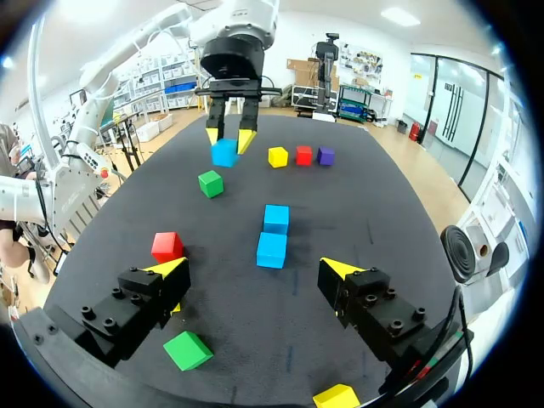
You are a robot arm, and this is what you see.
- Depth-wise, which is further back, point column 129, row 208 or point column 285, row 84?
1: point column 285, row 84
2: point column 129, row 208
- 1: point column 285, row 84
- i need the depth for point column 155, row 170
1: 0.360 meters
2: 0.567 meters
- 1: 0.360 meters
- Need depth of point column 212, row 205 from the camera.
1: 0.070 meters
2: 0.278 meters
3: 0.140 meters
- 2: 0.278 meters
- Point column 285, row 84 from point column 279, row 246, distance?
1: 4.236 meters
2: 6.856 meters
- 1: 4.236 meters
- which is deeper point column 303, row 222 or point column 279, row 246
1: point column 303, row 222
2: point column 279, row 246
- 1: point column 303, row 222
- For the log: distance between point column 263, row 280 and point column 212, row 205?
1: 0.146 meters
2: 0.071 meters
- 1: 0.146 meters
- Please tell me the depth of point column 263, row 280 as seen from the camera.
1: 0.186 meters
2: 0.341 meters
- 1: 0.186 meters
